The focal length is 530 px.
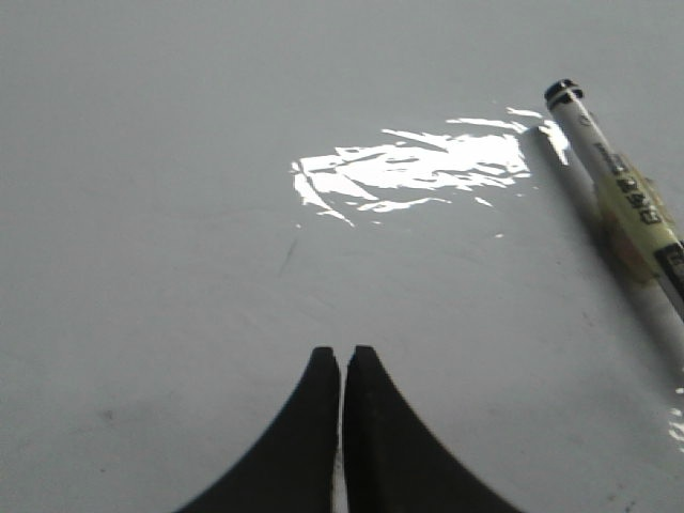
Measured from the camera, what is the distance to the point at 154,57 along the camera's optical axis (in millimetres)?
235

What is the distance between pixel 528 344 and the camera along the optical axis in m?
0.199

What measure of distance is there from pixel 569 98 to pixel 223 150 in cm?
14.2

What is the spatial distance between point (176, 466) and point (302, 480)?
13.1 cm

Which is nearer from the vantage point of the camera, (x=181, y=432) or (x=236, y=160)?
(x=181, y=432)

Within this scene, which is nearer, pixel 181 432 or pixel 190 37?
pixel 181 432

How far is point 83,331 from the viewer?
0.632 ft

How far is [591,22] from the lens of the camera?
260mm

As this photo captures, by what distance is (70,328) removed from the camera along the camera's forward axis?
0.193 metres

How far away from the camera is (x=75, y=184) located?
214 millimetres

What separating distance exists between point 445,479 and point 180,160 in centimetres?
18.2

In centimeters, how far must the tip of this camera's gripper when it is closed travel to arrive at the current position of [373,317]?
8.4

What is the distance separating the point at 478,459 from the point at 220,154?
153mm

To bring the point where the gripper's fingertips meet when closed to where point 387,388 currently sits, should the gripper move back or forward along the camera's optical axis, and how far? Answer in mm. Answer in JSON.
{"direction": "back", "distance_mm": 22}

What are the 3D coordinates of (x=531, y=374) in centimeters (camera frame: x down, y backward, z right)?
(5.1, -19.5, 7.0)

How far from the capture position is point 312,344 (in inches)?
7.70

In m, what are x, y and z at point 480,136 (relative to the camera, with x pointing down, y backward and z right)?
(-0.044, -0.235, 0.061)

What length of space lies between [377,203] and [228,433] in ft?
0.340

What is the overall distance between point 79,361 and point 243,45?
14.9cm

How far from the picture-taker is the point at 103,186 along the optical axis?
0.701 ft

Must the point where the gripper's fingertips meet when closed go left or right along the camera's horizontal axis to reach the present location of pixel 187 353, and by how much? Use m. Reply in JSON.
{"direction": "left", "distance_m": 0.056}

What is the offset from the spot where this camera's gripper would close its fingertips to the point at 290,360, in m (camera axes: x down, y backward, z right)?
(0.013, -0.077, -0.019)

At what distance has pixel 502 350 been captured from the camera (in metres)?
0.198

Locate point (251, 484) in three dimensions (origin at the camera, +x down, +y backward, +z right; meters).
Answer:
(0.031, -0.066, -0.011)

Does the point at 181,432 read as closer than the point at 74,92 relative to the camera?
Yes
